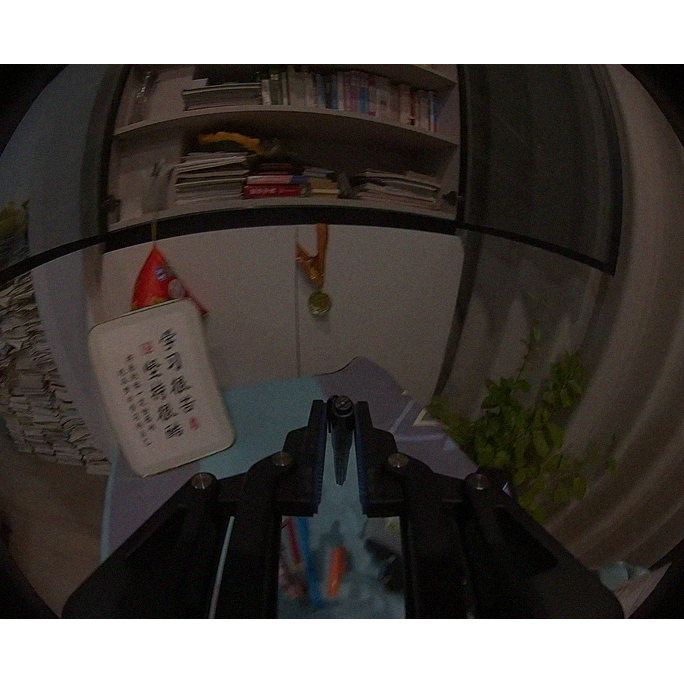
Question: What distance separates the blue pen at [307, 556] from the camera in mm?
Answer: 225 millimeters.

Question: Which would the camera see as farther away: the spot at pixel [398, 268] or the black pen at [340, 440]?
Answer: The spot at pixel [398, 268].

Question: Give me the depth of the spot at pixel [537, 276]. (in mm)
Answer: 582 millimeters.

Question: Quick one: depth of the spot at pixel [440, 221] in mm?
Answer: 718 millimeters.

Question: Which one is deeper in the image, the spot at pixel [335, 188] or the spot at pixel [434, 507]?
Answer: The spot at pixel [335, 188].

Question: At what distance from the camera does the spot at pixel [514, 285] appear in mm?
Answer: 673 millimeters.

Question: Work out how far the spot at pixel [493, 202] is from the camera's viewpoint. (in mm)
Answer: 632 millimeters.

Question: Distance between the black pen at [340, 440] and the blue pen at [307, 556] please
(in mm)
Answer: 228 millimeters.

